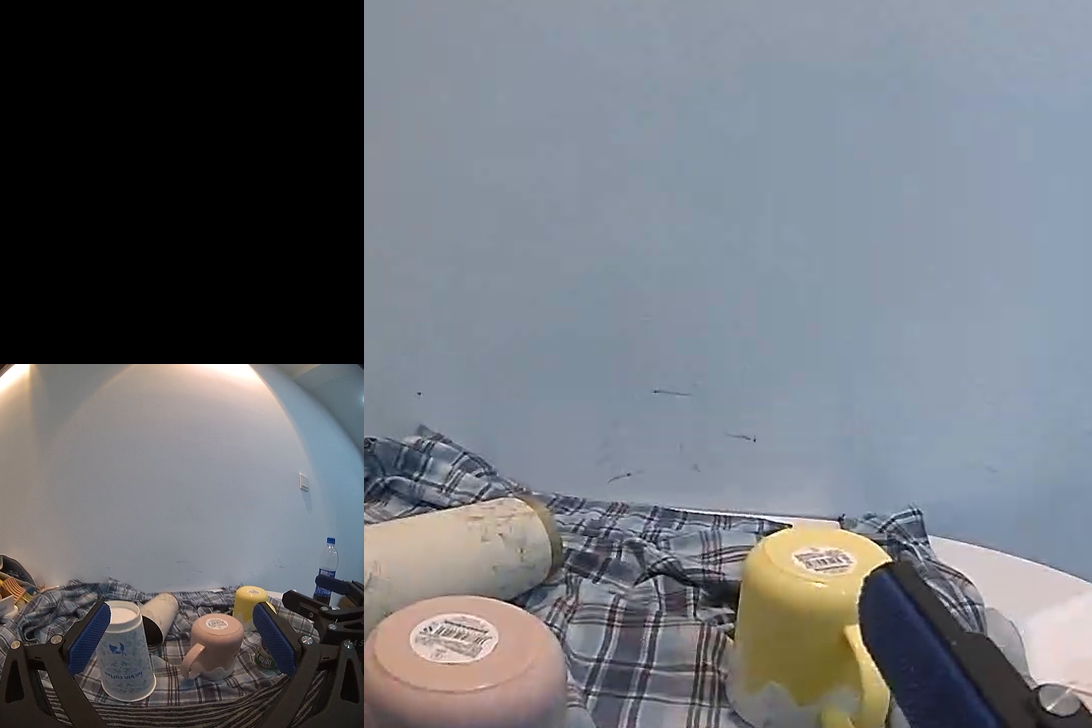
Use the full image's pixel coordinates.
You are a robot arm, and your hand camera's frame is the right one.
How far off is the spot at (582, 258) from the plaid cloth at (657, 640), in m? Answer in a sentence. The distance from the plaid cloth at (657, 640) to the spot at (582, 258) is 0.343 m.
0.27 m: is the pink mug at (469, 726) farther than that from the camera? no
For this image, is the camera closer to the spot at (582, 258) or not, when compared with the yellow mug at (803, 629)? no
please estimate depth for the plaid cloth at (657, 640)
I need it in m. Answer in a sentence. The camera's distance to the plaid cloth at (657, 640) comes out to 0.352 m.
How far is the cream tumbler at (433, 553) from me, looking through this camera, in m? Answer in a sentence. From the viewpoint of this photo, the cream tumbler at (433, 553) is 0.312 m away.
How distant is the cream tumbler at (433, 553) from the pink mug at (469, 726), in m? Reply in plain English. Straight-line distance, the pink mug at (469, 726) to the cream tumbler at (433, 553): 0.167 m.
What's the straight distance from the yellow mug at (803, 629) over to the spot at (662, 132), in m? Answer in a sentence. The estimated distance from the spot at (662, 132) to the yellow mug at (803, 629) is 0.427 m.
